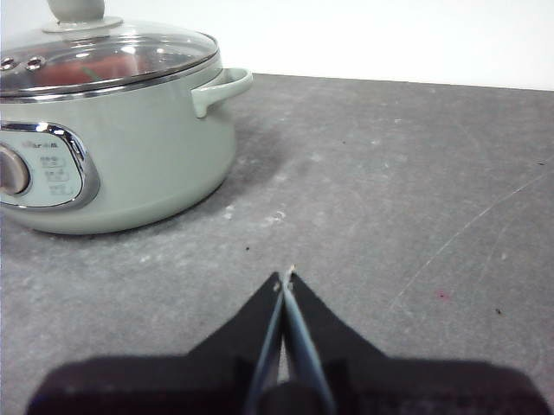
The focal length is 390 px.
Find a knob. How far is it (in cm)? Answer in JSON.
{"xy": [14, 172], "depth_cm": 29.1}
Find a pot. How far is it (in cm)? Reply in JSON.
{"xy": [118, 130], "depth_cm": 29.6}
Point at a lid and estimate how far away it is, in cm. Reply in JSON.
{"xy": [89, 51], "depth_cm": 35.9}
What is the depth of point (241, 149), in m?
0.509
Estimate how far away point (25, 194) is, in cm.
30.2
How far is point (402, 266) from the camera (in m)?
0.311
